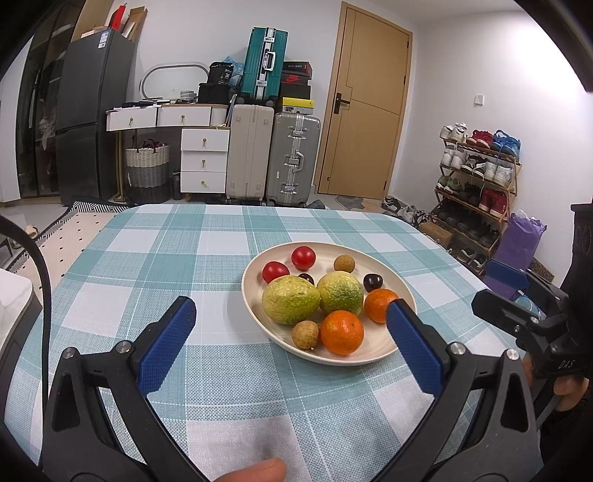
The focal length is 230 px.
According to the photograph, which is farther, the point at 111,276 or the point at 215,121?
the point at 215,121

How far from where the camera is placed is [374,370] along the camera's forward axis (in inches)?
7.57

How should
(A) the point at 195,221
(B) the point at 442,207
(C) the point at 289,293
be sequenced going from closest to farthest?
(C) the point at 289,293 < (A) the point at 195,221 < (B) the point at 442,207

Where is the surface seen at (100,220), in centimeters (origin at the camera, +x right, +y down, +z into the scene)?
(-150.0, -9.9, 133.7)

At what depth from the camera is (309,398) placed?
163mm

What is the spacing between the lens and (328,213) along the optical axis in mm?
585

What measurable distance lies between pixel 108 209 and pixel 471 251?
3.075m

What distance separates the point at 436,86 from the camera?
1769mm

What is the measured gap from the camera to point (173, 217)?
1.440ft

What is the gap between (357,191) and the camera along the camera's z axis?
2637 millimetres

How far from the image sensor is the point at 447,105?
1.677 meters

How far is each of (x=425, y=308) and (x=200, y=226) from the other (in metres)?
0.422

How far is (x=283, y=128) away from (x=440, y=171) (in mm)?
1617

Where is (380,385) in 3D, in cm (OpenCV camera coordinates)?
(8.9, 15.1, 17.5)

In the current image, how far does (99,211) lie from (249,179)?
4.538ft

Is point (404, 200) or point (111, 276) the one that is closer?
point (111, 276)

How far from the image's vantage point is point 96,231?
3.899ft
